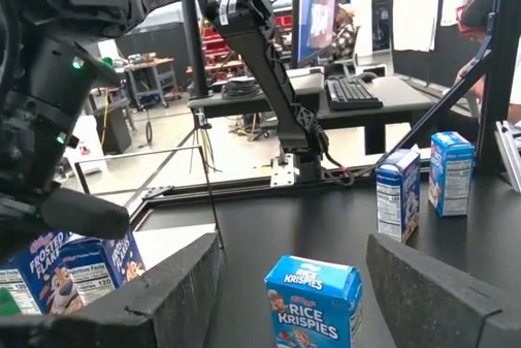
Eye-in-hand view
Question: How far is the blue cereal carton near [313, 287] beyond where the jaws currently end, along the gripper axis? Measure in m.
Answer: 0.129 m

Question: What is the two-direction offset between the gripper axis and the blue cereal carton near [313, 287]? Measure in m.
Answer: 0.029 m right, 0.111 m down

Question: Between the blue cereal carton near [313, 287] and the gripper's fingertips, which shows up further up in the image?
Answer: the gripper's fingertips

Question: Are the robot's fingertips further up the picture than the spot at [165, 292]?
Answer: yes

